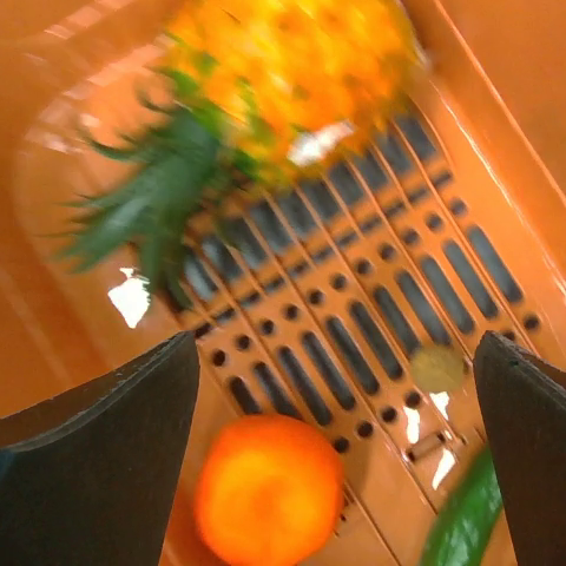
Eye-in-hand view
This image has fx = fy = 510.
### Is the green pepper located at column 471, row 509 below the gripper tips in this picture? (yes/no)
Yes

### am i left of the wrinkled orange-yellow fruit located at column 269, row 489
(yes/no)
No

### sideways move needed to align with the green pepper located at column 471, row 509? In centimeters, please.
Right: 6.6 cm

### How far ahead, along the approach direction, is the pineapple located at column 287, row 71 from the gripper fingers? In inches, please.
About 4.1 in

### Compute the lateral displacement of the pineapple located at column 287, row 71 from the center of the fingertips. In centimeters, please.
Left: 1.9 cm

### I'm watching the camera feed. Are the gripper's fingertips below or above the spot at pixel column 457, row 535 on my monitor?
Above

